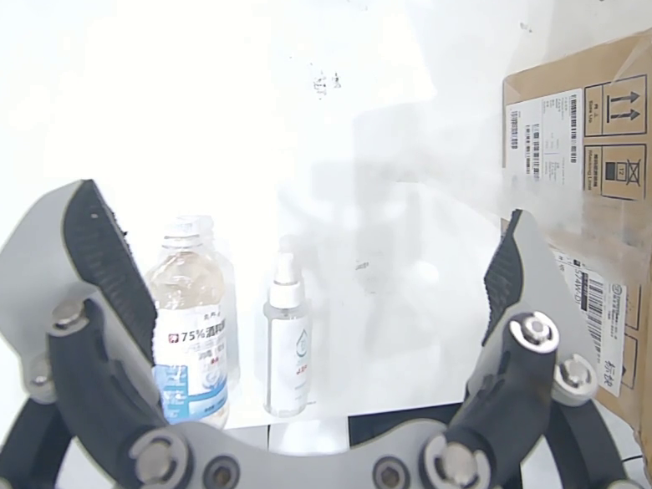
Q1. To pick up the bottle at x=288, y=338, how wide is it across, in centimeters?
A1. 3.8 cm

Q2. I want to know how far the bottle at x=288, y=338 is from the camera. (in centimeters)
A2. 33.3 cm

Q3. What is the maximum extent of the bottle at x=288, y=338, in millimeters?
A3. 142 mm

